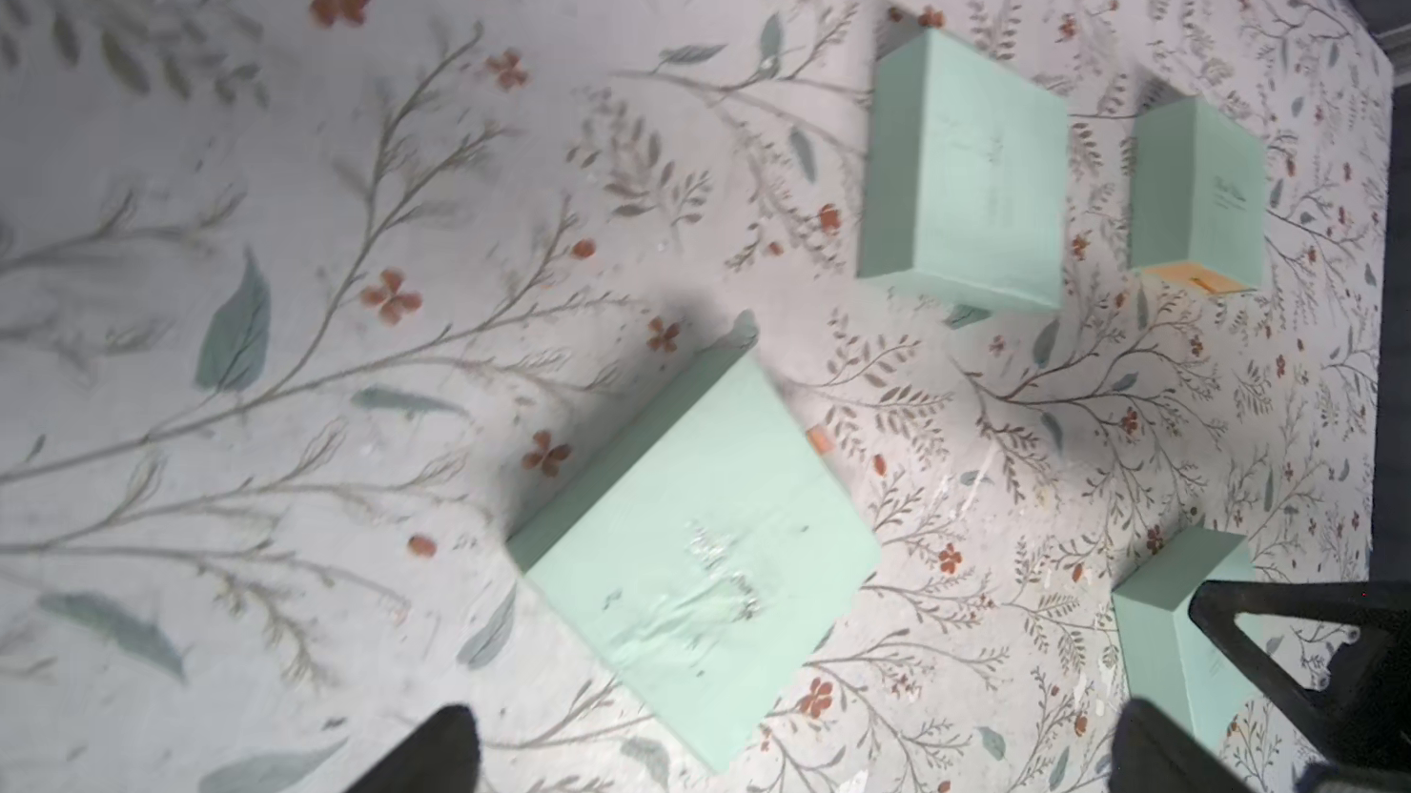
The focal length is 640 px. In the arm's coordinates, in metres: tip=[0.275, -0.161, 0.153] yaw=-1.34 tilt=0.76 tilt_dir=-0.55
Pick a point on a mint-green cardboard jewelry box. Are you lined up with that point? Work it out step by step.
Mint-green cardboard jewelry box: pixel (705, 549)
Spot straight below the gripper: (586, 578)
Gap right in the image ≈ 0.038 m
Gap up in the image ≈ 0.003 m
Image right, in the arm's axes = (cos(yaw), sin(yaw)) = (cos(-1.34), sin(-1.34)) = (0.229, -0.973)
Image up, in the arm's axes = (-sin(yaw), cos(yaw)) = (0.973, 0.229)
Move = gap right × image right + gap up × image up = 0.038 × (0.229, -0.973) + 0.003 × (0.973, 0.229) = (0.012, -0.036) m
New position = tip + move = (0.275, -0.161) + (0.012, -0.036) = (0.287, -0.197) m
Distance to move = √(0.012² + (-0.036)²) = 0.038 m
Lined up (within 0.02 m)? 0.038 ≥ 0.02, so no
